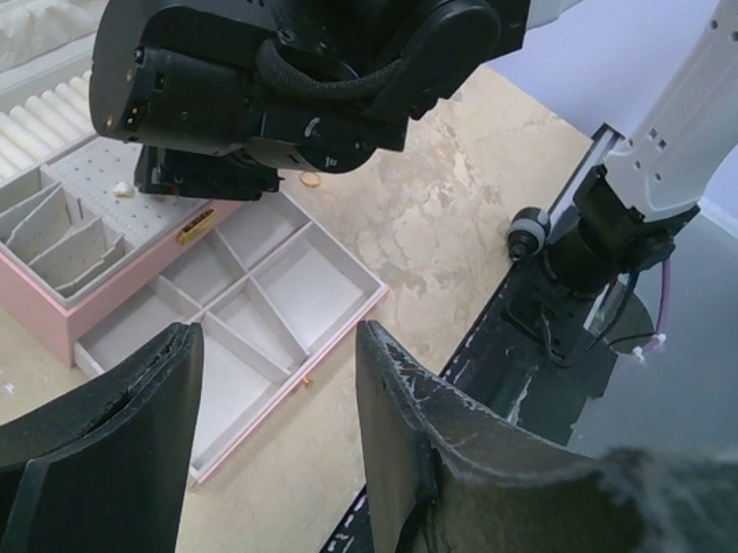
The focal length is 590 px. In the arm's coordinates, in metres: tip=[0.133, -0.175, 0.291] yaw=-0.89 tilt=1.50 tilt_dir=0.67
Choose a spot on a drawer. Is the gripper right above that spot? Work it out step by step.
Drawer: pixel (276, 291)
Spot straight below the gripper: (171, 548)
Error right in the picture ≈ 0.057 m
Error up in the picture ≈ 0.193 m
Picture right, in the arm's axes = (cos(yaw), sin(yaw)) = (cos(-0.89), sin(-0.89)) = (0.629, -0.777)
Picture up, in the arm's axes = (-sin(yaw), cos(yaw)) = (0.777, 0.629)
Move = error right × picture right + error up × picture up = 0.057 × (0.629, -0.777) + 0.193 × (0.777, 0.629) = (0.186, 0.077) m
Goal = tip + move = (0.133, -0.175) + (0.186, 0.077) = (0.319, -0.098) m
Length of the move = √(0.186² + 0.077²) = 0.201 m
Lined up (within 0.02 m)? 0.201 ≥ 0.02, so no
